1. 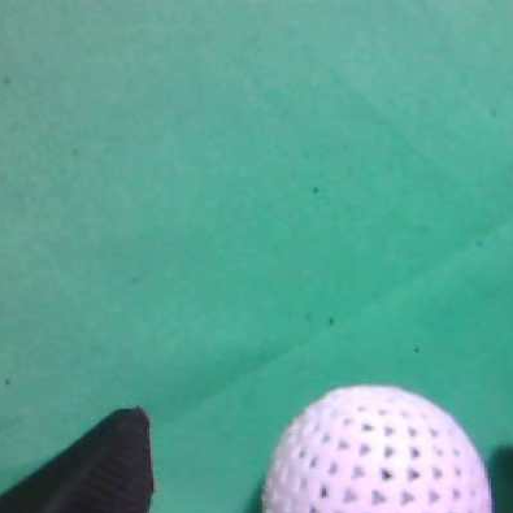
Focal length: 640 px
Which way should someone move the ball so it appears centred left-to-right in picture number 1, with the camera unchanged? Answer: Left.
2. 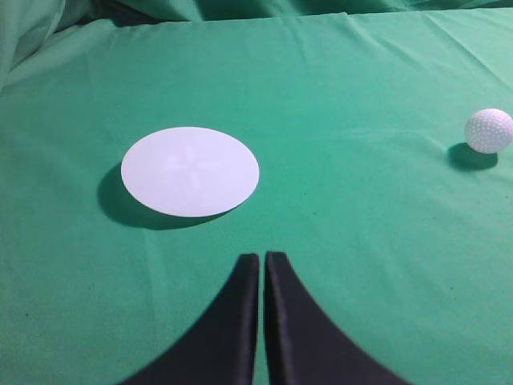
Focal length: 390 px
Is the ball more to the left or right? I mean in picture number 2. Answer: Right.
